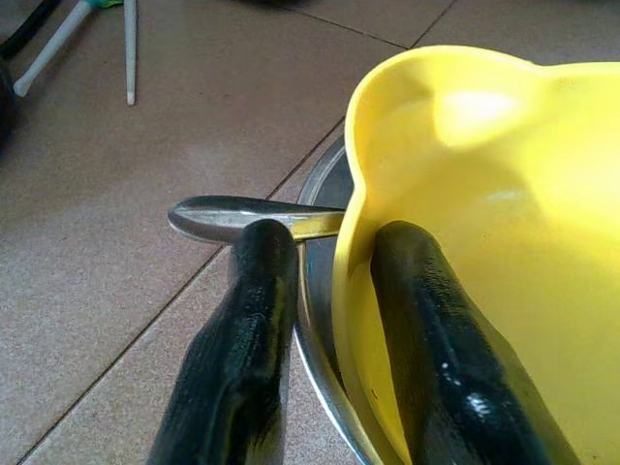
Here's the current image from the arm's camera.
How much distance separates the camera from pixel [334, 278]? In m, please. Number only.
0.085
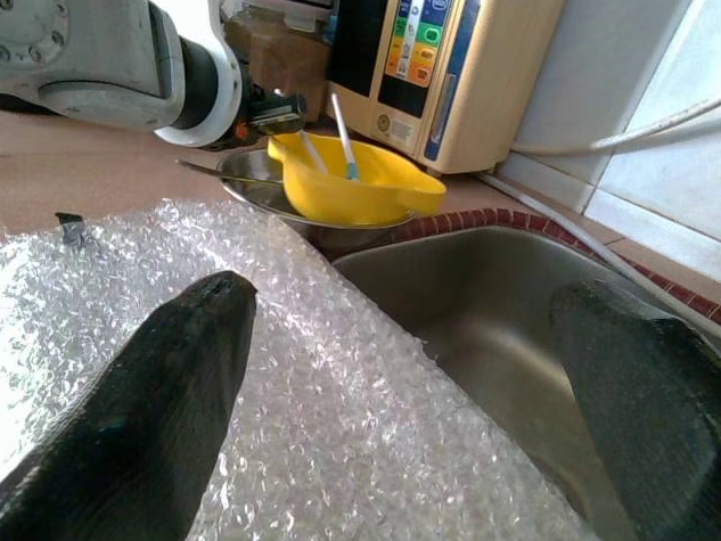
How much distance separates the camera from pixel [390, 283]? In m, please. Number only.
0.431
